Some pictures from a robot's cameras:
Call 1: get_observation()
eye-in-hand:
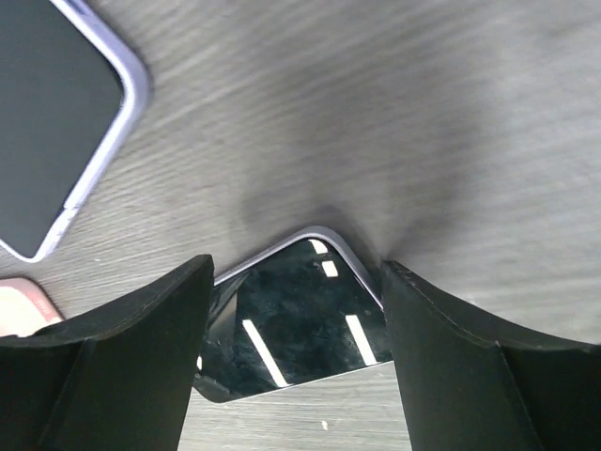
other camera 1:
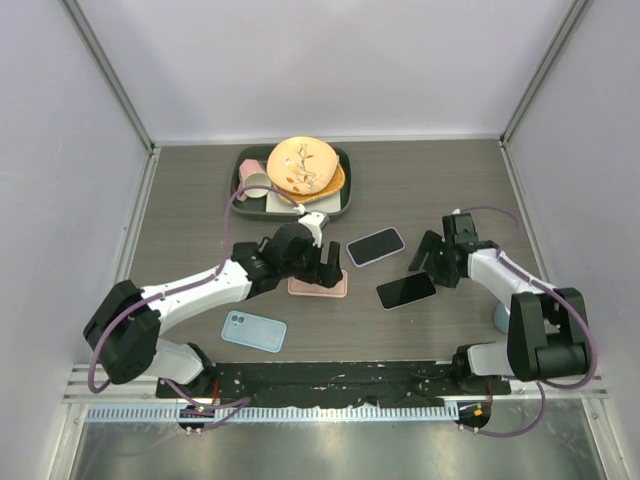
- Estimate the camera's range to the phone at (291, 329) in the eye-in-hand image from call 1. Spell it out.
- seven inches
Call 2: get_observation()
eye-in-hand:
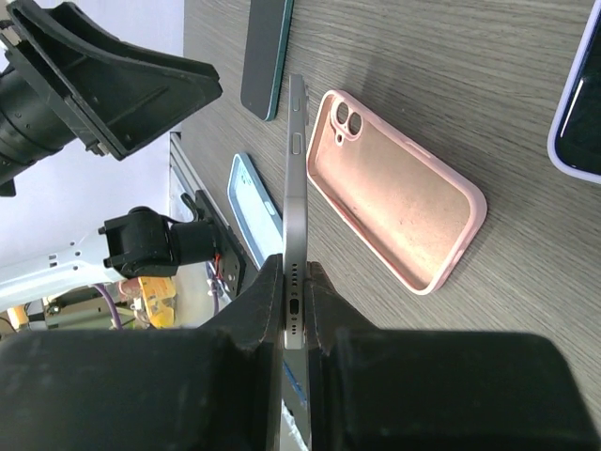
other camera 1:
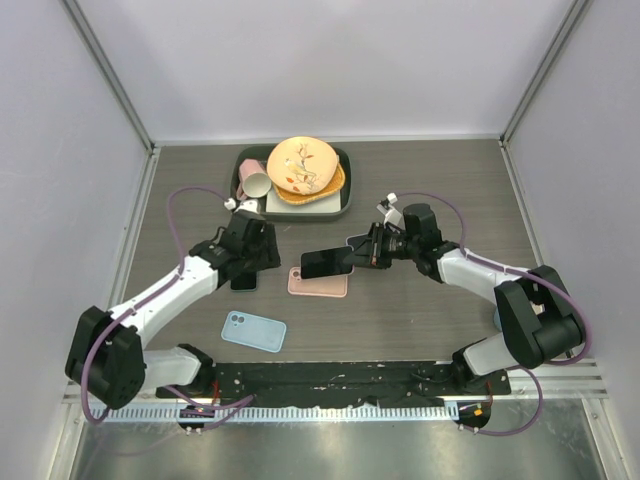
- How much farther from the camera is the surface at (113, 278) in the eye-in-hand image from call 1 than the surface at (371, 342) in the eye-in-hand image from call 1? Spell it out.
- two inches
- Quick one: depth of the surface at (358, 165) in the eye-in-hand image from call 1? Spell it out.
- five inches
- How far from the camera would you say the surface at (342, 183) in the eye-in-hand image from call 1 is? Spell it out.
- five inches
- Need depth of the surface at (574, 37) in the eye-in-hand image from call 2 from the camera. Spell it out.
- six inches
